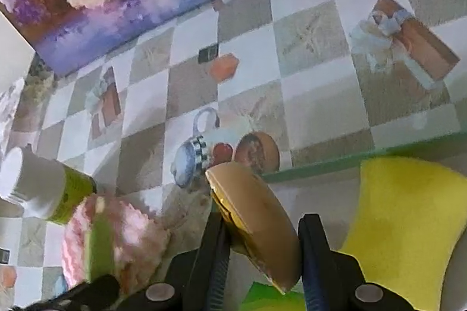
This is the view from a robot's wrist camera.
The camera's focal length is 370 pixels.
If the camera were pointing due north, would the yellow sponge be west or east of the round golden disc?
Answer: East.
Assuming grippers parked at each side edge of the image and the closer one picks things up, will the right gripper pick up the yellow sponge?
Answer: Yes.
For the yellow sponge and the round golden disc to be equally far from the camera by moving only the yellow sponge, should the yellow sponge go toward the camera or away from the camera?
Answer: Toward the camera.
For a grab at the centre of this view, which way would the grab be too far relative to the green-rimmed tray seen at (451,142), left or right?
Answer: Left.
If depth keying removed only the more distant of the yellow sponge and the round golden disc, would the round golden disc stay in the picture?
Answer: Yes.
